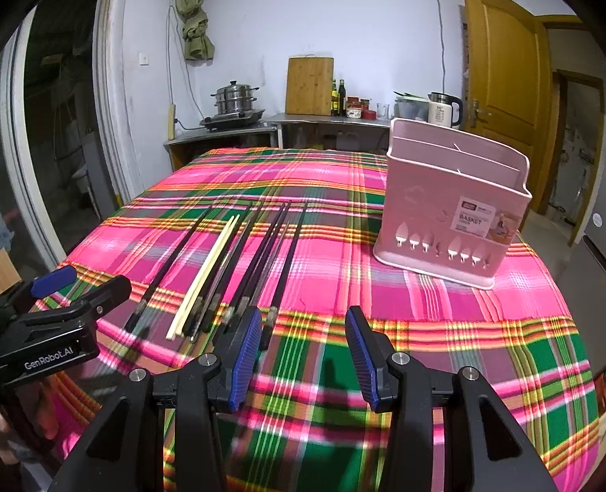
Q1. Between the pink utensil holder at (453, 212) and the steel counter at (323, 120), which is nearer the lens?
A1. The pink utensil holder.

Q2. Work out how far the kettle at (443, 108) is from the camera's viewpoint. Report lengths in millimetres.
A2. 987 millimetres.

Q3. In this picture, how far from the camera is the steamer pot at (234, 98)? Report lengths in millimetres.
A3. 1219 millimetres.

Q4. Along the viewing direction, how far away is point (315, 166)? Report lengths in millimetres.
A4. 490 millimetres.

